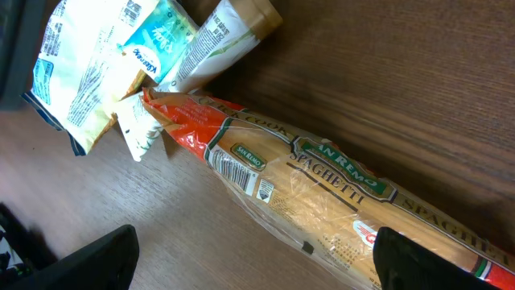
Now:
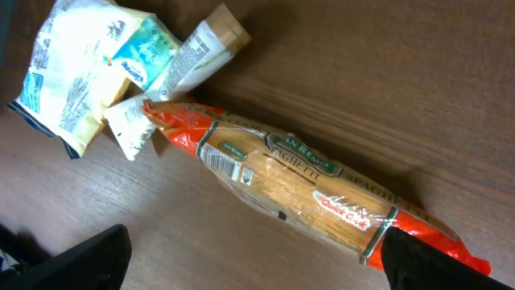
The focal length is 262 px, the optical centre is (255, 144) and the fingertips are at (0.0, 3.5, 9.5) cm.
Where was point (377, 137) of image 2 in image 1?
[446, 149]
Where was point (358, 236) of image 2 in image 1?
out of view
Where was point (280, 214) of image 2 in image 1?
[305, 245]
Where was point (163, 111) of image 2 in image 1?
[167, 103]
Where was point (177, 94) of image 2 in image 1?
[189, 86]
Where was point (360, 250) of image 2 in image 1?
out of view
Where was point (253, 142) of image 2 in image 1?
[274, 147]
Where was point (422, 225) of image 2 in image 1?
out of view
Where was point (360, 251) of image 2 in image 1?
out of view
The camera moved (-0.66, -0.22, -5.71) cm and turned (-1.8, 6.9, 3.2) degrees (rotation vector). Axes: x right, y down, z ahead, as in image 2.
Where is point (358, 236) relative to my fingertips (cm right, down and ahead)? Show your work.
Match in image 1: out of view, so can't triangulate
Depth by eye ≈ 20.7 cm
Right of the camera = (x - centre x) · depth / focal length = (358 - 255) · 20.7 / 262 = 8.1 cm
Down from the camera = (y - centre y) · depth / focal length = (236 - 144) · 20.7 / 262 = 7.3 cm
From the fingertips = (right, down, depth) - fingertips = (8.1, 7.3, 20.7) - (0.0, 3.5, 9.5) = (8.1, 3.8, 11.2) cm
Between the fingers? no
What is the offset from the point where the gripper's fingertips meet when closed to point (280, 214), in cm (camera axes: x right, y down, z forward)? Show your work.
Match in image 1: (305, 245)
Lens distortion: small
Corrected for the turn = (305, 245) rotated by (1.8, -6.9, -3.2) degrees = (278, 232)
Disparity in y = 232 - 214 = 18 px
Pixels from centre = 232 - 144 = 88 px
Depth = (focal length · move down - pixels from centre · move ahead) / disparity = (262 · (-0.22) - 88 · (-5.71)) / 18 = (-57.64 - (-502.48)) / 18 = 444.84 / 18 = 24.7 cm
Right of the camera = (x - centre x) · depth / focal length = (280 - 255) · 24.7 / 262 = 2.4 cm
Down from the camera = (y - centre y) · depth / focal length = (214 - 144) · 24.7 / 262 = 6.6 cm
From the fingertips = (right, down, depth) - fingertips = (2.4, 6.6, 24.7) - (0.0, 3.5, 9.5) = (2.4, 3.1, 15.2) cm
Between the fingers? no
